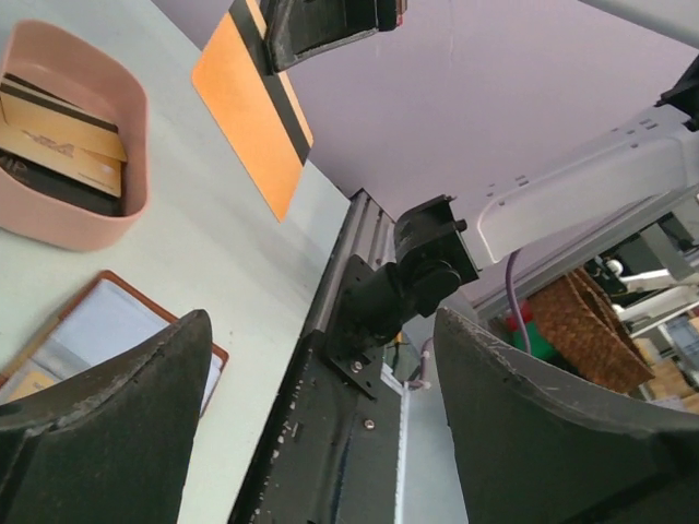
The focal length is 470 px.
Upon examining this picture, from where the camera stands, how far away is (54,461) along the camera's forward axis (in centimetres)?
6.2

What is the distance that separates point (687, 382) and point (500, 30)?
13.131ft

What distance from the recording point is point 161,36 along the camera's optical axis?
1.874ft

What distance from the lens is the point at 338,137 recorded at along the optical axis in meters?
0.736

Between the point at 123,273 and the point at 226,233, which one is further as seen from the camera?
the point at 226,233

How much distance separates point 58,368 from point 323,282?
0.307 meters

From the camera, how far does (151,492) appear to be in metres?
0.097

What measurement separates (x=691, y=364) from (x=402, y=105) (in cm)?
406.2

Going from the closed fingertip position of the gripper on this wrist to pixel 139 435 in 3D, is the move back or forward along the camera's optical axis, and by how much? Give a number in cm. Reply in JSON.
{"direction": "back", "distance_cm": 5.9}

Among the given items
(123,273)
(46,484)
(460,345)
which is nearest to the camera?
(46,484)

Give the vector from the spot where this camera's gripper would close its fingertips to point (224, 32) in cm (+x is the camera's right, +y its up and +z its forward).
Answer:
(-3.5, 10.0, 1.4)

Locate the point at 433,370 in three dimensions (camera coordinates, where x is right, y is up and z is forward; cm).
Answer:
(9.9, -12.9, 56.4)

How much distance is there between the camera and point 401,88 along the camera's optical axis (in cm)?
68.9

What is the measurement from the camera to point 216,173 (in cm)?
48.2

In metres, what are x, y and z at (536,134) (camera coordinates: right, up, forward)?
(0.273, 0.186, 0.698)

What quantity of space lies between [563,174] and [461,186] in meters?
0.356

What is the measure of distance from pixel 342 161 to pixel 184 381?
2.182 feet

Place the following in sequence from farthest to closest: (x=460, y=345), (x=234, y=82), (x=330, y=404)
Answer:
(x=330, y=404) > (x=234, y=82) > (x=460, y=345)

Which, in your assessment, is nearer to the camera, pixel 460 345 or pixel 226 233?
pixel 460 345

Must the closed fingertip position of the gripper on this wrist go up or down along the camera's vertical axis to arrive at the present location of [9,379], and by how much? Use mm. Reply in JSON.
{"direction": "down", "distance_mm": 39}

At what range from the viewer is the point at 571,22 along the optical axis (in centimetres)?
62.2

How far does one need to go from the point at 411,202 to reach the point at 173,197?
0.452 meters

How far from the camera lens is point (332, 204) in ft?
2.147

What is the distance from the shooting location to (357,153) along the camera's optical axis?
74.6cm

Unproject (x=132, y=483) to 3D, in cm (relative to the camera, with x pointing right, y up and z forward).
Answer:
(-4.2, -4.3, 8.8)

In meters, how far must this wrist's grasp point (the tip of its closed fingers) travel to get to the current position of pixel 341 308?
0.334

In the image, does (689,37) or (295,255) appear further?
(295,255)
